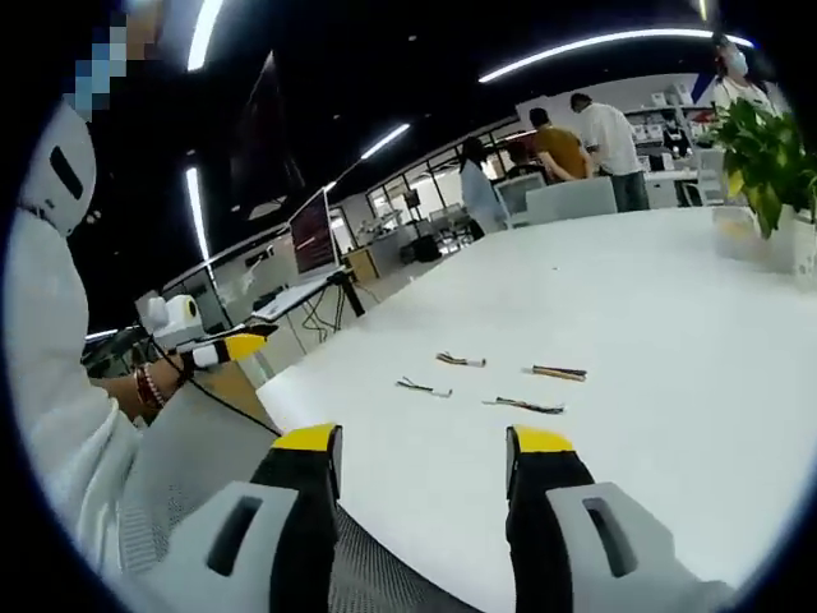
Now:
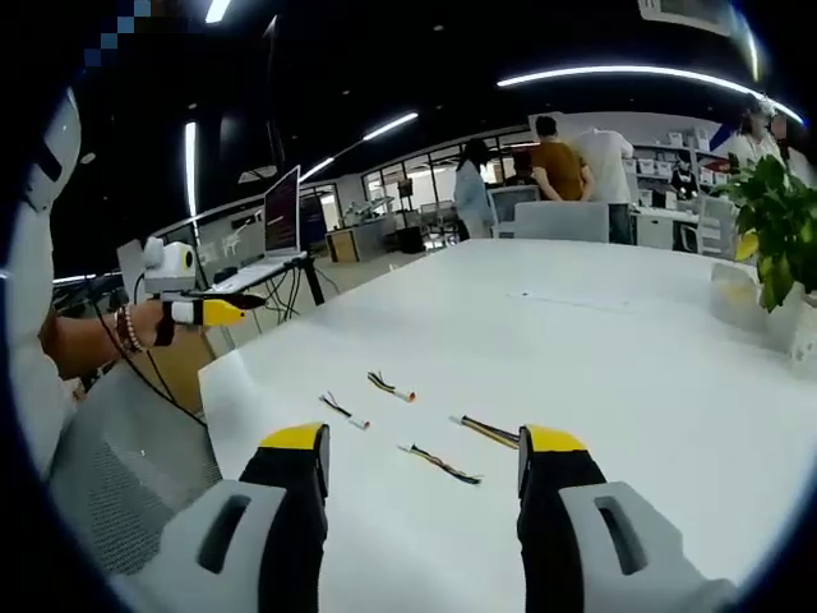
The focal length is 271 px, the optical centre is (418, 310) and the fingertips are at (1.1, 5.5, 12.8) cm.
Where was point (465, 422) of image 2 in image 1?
[537, 370]
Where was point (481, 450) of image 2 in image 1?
[558, 387]
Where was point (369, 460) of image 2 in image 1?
[458, 417]
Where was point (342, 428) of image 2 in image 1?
[424, 401]
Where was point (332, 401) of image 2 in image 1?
[409, 383]
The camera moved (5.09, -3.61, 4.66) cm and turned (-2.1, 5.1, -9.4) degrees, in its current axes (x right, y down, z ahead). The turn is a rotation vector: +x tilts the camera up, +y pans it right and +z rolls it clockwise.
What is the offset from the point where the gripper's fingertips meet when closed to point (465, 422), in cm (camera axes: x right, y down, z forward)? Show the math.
Same point in image 1: (537, 370)
Lens distortion: small
Corrected for the turn = (537, 370) rotated by (2.1, -5.1, 9.4) degrees = (499, 374)
Parallax in y = 374 - 422 = -48 px
Pixels from centre = 374 - 310 = 64 px
Depth = (focal length * move down - pixels from centre * move ahead) / parallax = (271 * (-3.61) - 64 * 4.66) / (-48) = (-978.31 - 298.24) / (-48) = -1276.55 / (-48) = 26.6 cm
Right of the camera: about 5.0 cm
Down from the camera: about 12.0 cm
From the fingertips = (right, down, depth) - fingertips = (5.0, 12.0, 26.6) - (1.1, 5.5, 12.8) = (3.9, 6.5, 13.8) cm
Between the fingers? no
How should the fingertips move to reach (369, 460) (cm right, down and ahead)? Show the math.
Same point in image 1: (458, 417)
Lens distortion: too large to triangulate
Estimated depth: about 23.3 cm
Right of the camera: about -4.8 cm
Down from the camera: about 14.8 cm
From the fingertips = (right, down, depth) - fingertips = (-4.8, 14.8, 23.3) - (1.1, 5.5, 12.8) = (-5.9, 9.3, 10.5) cm
Between the fingers? no
